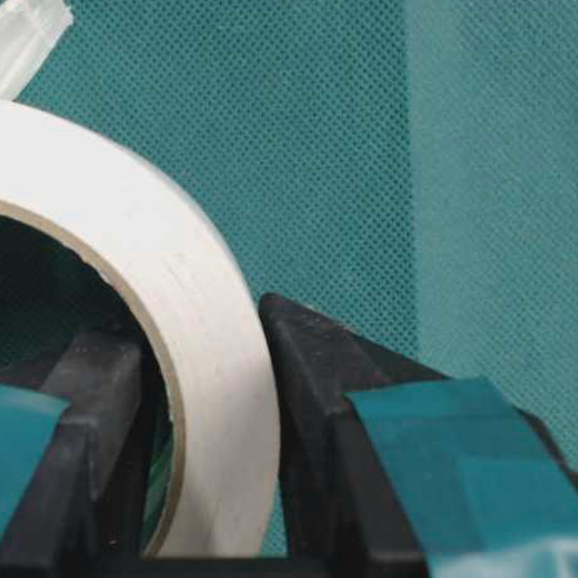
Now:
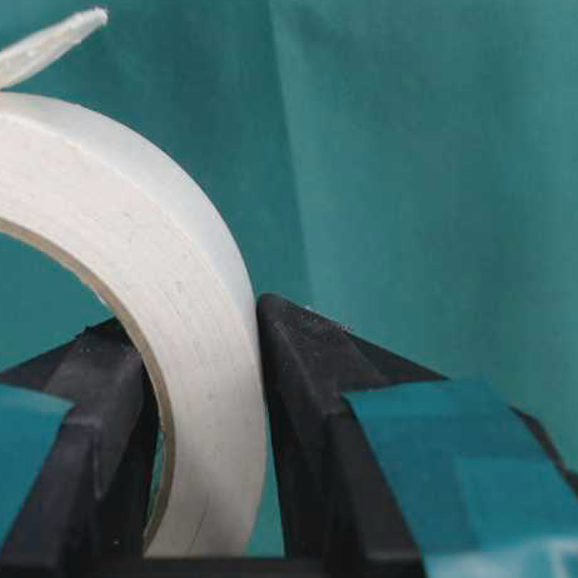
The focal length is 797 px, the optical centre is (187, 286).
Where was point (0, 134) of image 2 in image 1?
moved
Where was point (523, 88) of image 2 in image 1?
out of view
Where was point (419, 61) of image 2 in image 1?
out of view
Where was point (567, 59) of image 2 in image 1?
out of view
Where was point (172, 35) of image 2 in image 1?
out of view
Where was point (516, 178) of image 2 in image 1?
out of view
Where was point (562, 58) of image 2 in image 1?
out of view
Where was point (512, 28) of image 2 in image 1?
out of view
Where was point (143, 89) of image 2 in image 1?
out of view
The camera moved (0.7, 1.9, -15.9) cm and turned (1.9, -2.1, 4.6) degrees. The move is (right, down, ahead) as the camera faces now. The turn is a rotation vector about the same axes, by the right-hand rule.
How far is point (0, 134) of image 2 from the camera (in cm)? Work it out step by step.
In image 1: it moved, so can't triangulate
Depth by eye ≈ 10.9 cm
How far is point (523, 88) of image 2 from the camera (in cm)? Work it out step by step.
In image 1: out of view, so can't triangulate
Depth by eye ≈ 31.4 cm
